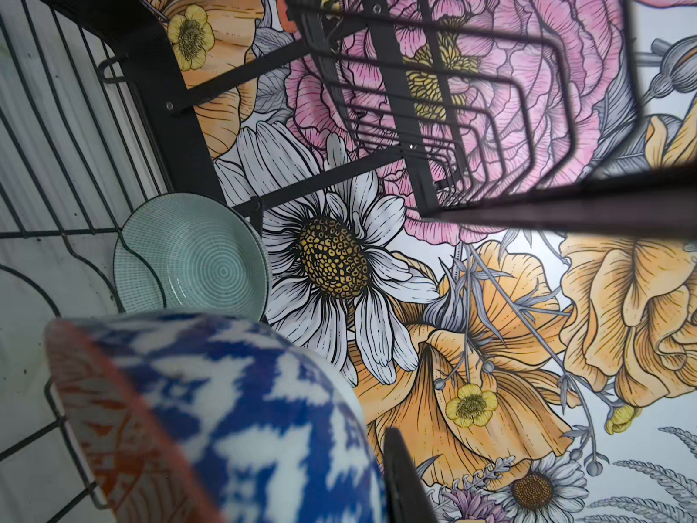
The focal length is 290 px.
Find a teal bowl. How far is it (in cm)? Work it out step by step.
Position in the image: (196, 242)
Edges: (114, 249), (267, 259)
Apparent size = √((267 − 114)² + (259 − 249)²) = 153 px
Actual size ≈ 10.4 cm
Distance from the camera = focal length × actual size / apparent size = 290 × 10.4 / 153 = 19.7 cm
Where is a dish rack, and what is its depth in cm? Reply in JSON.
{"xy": [80, 138], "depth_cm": 20.4}
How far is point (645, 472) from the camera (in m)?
0.379
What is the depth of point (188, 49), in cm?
34.1
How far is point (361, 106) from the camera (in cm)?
33.2
